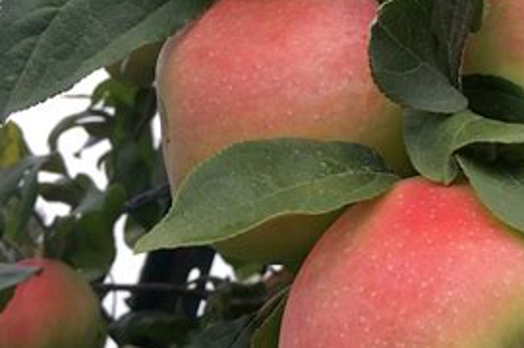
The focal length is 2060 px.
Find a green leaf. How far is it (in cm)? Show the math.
Pixel: (265, 188)
Edge pixels: (138, 240), (379, 159)
Size in the image = √((379 − 138)² + (240 − 159)²) = 254 px
Real size ≈ 5.5 cm
Distance = focal length × real size ÷ size in the image = 2060 × 5.5 ÷ 254 = 44.6 cm
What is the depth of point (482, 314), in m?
0.428
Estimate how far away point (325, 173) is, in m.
0.454
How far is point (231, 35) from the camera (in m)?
0.491
